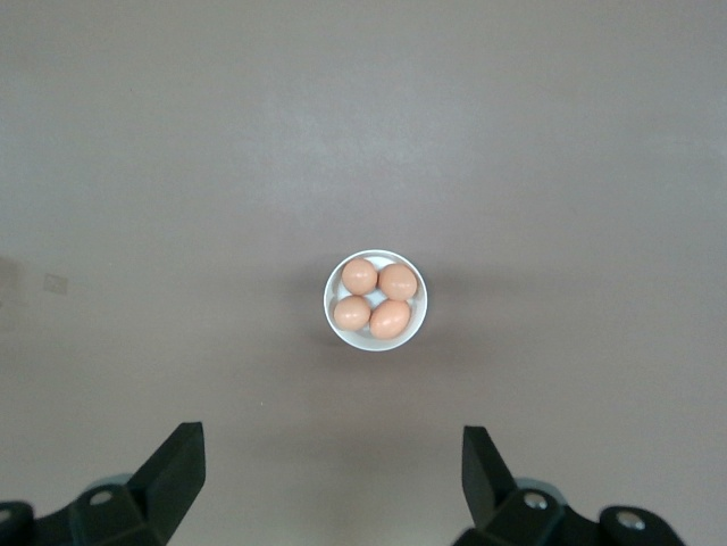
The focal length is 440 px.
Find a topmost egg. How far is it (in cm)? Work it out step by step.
Location: (359, 275)
Edge pixels: (347, 264), (373, 289)
Size in pixels = sqrt((373 - 347)**2 + (289 - 264)**2) = 36 px
Actual size ~ 4.2 cm
Depth = focal length * actual size / size in pixels = 440 * 4.2 / 36 = 51.3 cm
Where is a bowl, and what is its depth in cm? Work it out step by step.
Location: (361, 340)
Edge pixels: (324, 300), (426, 300)
Size in pixels = 426 - 324 = 102 px
Actual size ~ 12.1 cm
Depth = focal length * actual size / size in pixels = 440 * 12.1 / 102 = 52.2 cm
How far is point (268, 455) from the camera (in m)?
0.596
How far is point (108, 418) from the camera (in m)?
0.588
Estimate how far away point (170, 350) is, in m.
0.571
